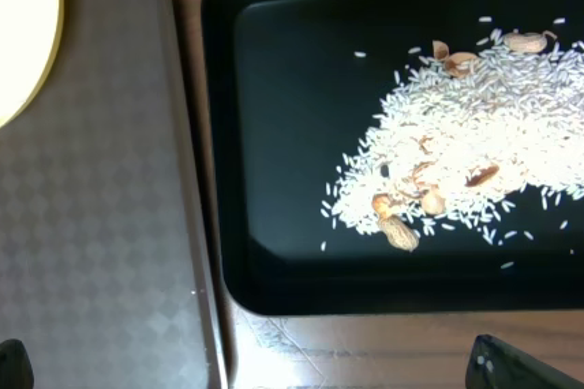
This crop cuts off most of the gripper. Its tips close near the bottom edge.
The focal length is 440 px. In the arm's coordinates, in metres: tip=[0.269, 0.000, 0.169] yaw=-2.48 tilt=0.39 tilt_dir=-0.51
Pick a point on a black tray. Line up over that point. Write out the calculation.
Black tray: pixel (288, 21)
Spot straight below the gripper: (287, 251)
Error right in the image ≈ -0.001 m
Error up in the image ≈ 0.136 m
Image right, in the arm's axes = (cos(yaw), sin(yaw)) = (cos(-2.48), sin(-2.48)) = (-0.789, -0.614)
Image up, in the arm's axes = (-sin(yaw), cos(yaw)) = (0.614, -0.789)
Move = error right × image right + error up × image up = -0.001 × (-0.789, -0.614) + 0.136 × (0.614, -0.789) = (0.084, -0.107) m
Goal = tip + move = (0.269, 0.000) + (0.084, -0.107) = (0.353, -0.107) m
Distance to move = √(0.084² + (-0.107)²) = 0.136 m
Lined up before the move (within 0.02 m)? 0.136 ≥ 0.02, so no
